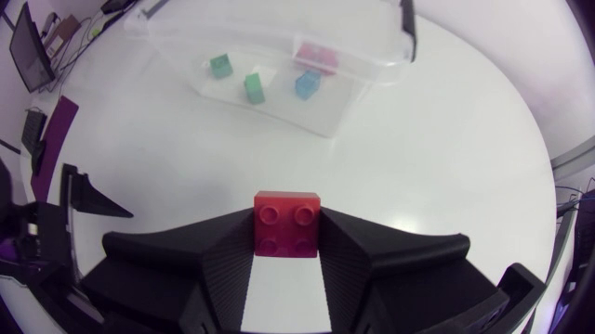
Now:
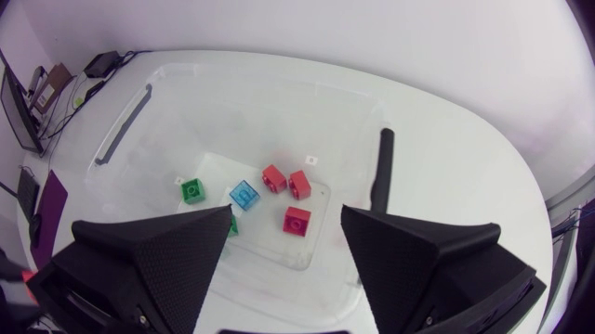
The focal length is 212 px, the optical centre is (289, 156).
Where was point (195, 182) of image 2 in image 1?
[225, 56]
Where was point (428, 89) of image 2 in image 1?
[441, 25]
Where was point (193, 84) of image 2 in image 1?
out of view
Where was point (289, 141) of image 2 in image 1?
[322, 15]
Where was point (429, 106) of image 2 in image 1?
[442, 36]
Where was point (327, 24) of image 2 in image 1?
out of view
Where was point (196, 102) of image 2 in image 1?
out of view
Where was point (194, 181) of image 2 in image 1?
[224, 55]
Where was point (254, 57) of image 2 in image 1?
out of view
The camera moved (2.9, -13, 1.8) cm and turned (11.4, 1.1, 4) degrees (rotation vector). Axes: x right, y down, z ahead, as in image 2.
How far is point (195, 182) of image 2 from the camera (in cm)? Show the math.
In image 1: (225, 56)
Lens distortion: too large to triangulate
Depth by eye ≈ 31.3 cm
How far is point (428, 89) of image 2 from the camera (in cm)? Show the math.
In image 1: (441, 25)
Lens distortion: too large to triangulate
Depth by eye ≈ 43.1 cm
